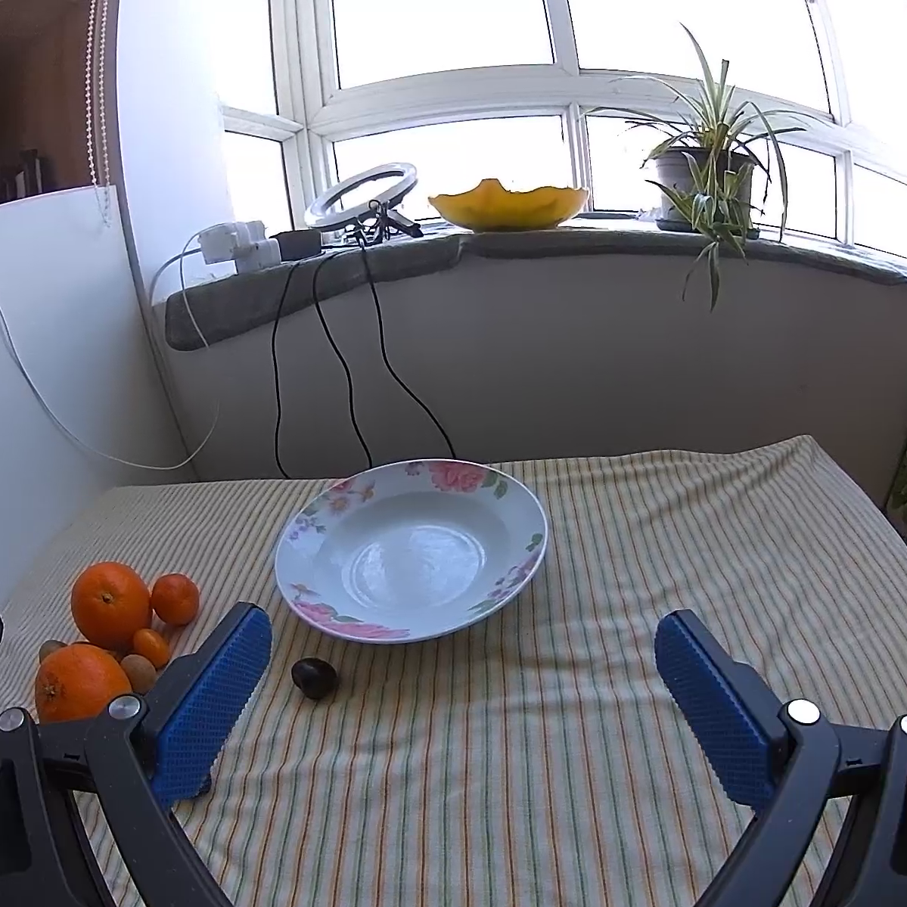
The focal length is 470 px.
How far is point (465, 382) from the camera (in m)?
0.54
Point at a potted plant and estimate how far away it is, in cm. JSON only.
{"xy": [707, 178], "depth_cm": 33.8}
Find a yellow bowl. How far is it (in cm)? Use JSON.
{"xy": [507, 203], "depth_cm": 42.8}
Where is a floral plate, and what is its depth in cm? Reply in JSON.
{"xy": [510, 579], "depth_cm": 26.0}
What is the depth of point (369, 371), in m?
0.53
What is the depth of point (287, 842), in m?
0.15
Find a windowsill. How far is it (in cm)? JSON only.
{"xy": [380, 271], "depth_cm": 47.6}
